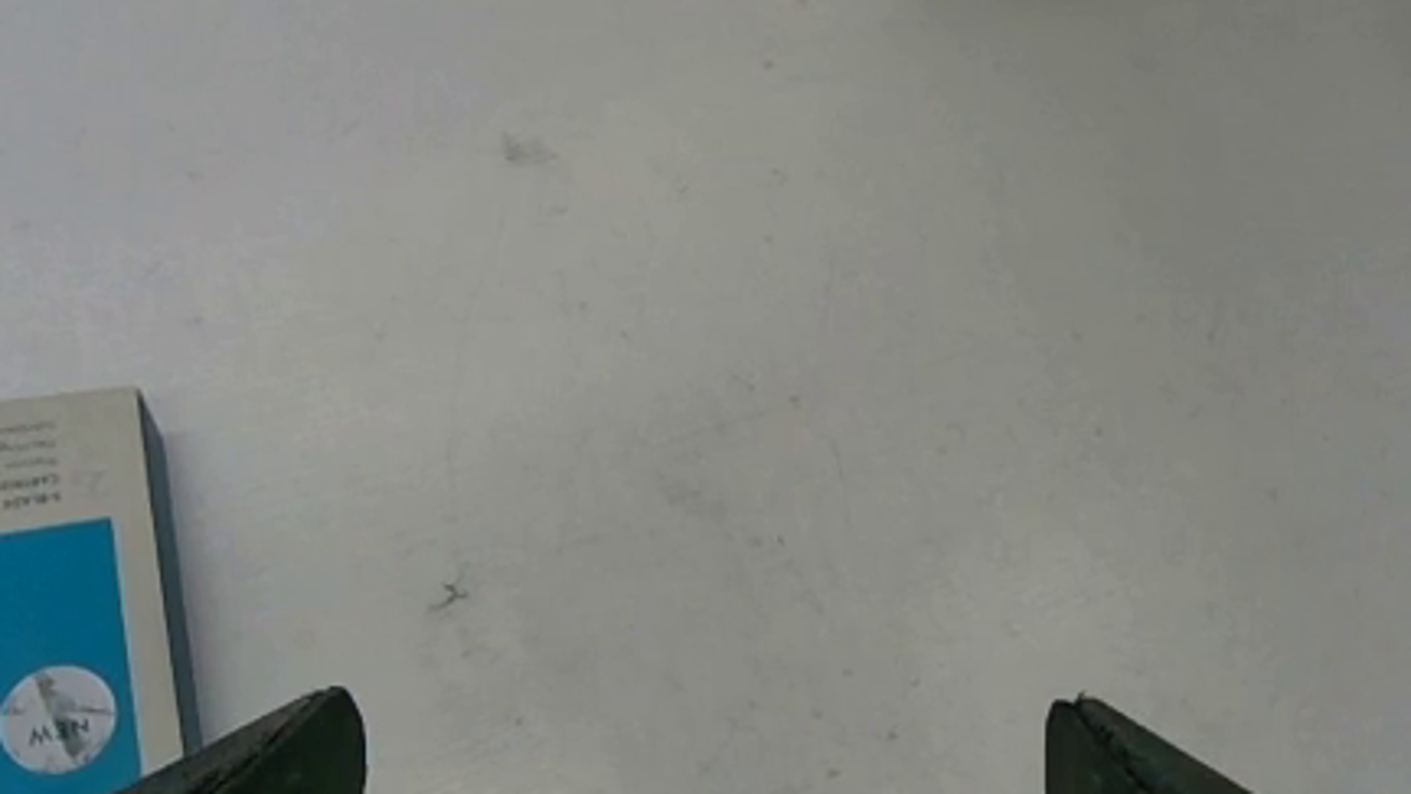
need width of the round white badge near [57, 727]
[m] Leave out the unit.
0.028
